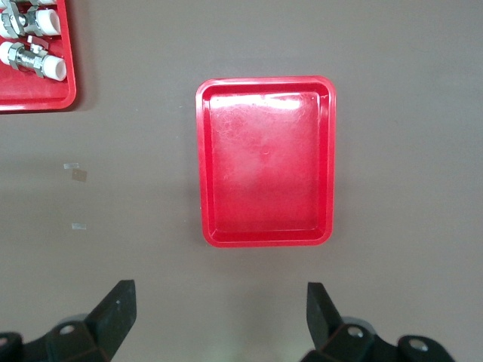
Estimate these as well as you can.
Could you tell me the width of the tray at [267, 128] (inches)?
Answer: approximately 10.3 inches
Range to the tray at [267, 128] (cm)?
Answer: approximately 58.1 centimeters
